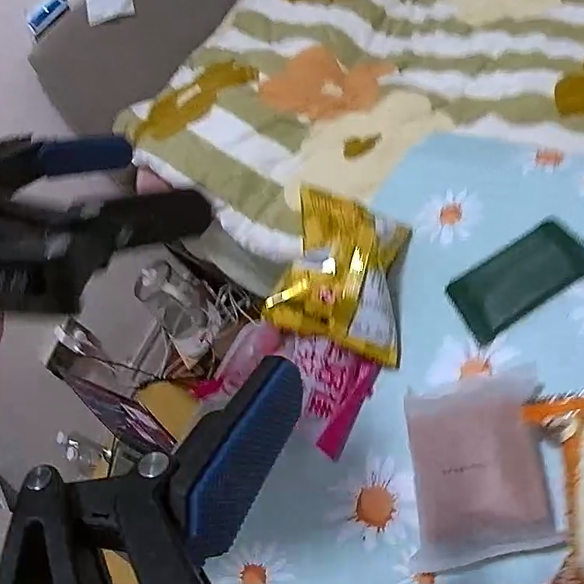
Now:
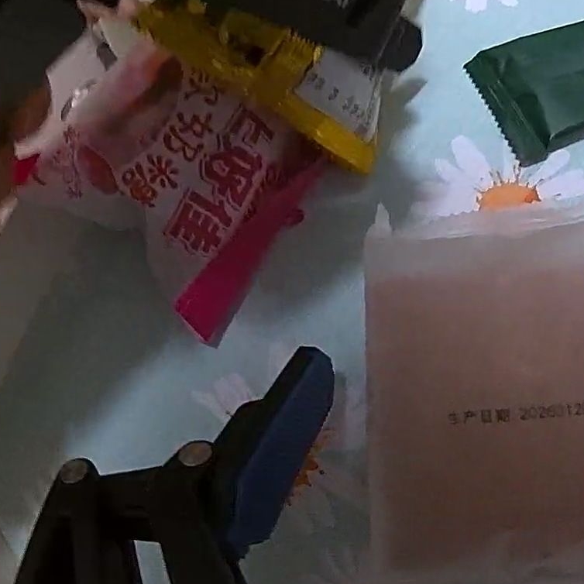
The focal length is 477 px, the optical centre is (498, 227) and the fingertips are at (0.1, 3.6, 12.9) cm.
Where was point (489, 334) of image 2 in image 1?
[460, 439]
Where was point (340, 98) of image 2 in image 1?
[373, 331]
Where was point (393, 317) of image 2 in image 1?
[418, 435]
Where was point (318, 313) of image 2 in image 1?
[388, 439]
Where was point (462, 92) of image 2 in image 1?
[444, 308]
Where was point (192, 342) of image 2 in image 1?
[325, 462]
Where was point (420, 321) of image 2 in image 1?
[430, 437]
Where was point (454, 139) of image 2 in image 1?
[444, 338]
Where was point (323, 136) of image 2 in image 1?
[370, 351]
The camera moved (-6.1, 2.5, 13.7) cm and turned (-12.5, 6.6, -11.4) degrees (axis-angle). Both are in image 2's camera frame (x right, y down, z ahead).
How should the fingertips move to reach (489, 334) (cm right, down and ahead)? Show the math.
Match in image 1: (460, 439)
Lens distortion: too large to triangulate
Depth by eye ≈ 10.8 cm
Right of the camera = (x − centre x) × depth ÷ focal length = (489 − 498) × 10.8 ÷ 477 = -0.2 cm
Down from the camera = (y − centre y) × depth ÷ focal length = (334 − 227) × 10.8 ÷ 477 = 2.4 cm
Offset = (right, down, depth) − fingertips = (-0.2, 2.4, 10.8) − (0.1, 3.6, 12.9) = (-0.3, -1.2, -2.1) cm
Between the fingers? maybe
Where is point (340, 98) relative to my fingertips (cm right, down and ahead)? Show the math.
Match in image 1: (373, 331)
Lens distortion: too large to triangulate
Depth by eye ≈ 13.8 cm
Right of the camera ≈ -4.9 cm
Down from the camera ≈ -4.0 cm
Offset = (right, down, depth) − fingertips = (-4.9, -4.0, 13.8) − (0.1, 3.6, 12.9) = (-5.0, -7.6, 0.9) cm
Between the fingers? no
